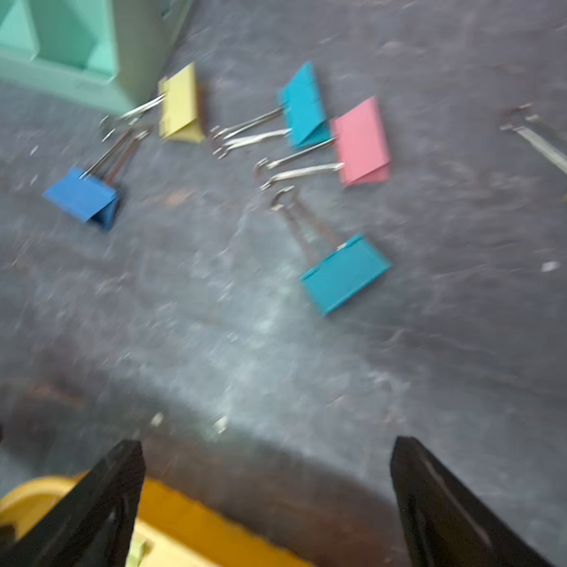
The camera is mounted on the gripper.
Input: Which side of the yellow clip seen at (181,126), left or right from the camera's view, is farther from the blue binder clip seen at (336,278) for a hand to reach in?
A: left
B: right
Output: A
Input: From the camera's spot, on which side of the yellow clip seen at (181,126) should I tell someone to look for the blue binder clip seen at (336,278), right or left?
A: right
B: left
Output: A
